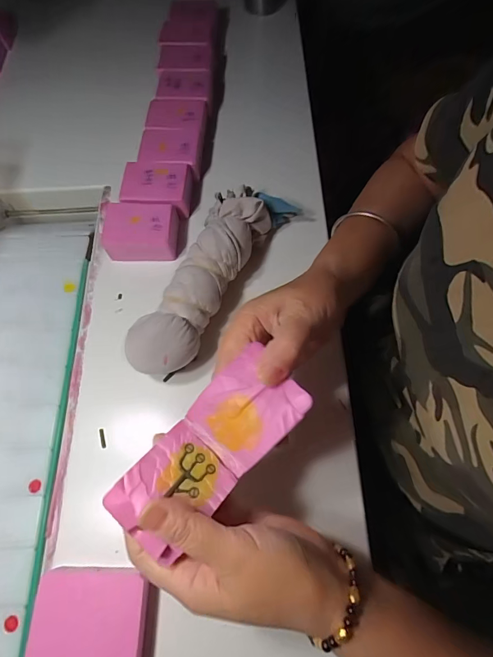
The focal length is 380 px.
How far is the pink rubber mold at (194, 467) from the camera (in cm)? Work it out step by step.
Opposite edges: (293, 379), (139, 543)
True size ≈ 13.9 cm
Size in pixels = √((293 − 139)² + (543 − 379)²) = 225 px
Distance = focal length × true size / size in pixels = 380 × 13.9 / 225 = 23.5 cm
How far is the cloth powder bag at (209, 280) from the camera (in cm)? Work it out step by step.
Opposite edges: (265, 193), (135, 370)
True size ≈ 21.5 cm
Size in pixels = √((265 − 135)² + (370 − 193)²) = 220 px
Distance = focal length × true size / size in pixels = 380 × 21.5 / 220 = 37.1 cm
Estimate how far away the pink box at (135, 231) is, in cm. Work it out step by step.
Opposite edges: (101, 231), (178, 231)
True size ≈ 8.3 cm
Size in pixels = 178 − 101 = 77 px
Distance = focal length × true size / size in pixels = 380 × 8.3 / 77 = 41.0 cm
